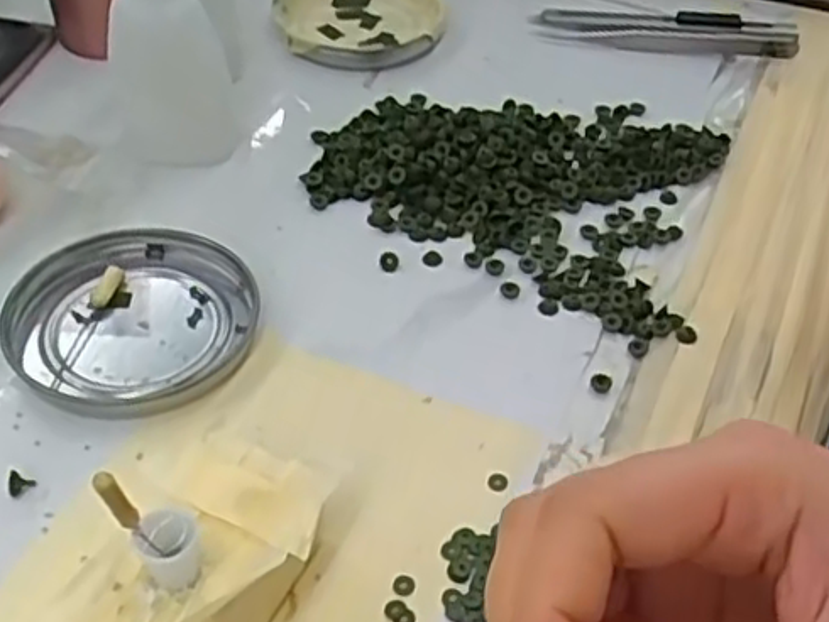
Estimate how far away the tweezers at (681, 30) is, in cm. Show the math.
Edge pixels: (534, 21), (798, 38)
Physical span across the view ≈ 13.1 cm
Span in the image = √((798 - 534)² + (38 - 21)²) = 265 px
Focal length ≈ 960 px
Depth = focal length × physical span / span in the image = 960 × 13.1 / 265 = 47.5 cm
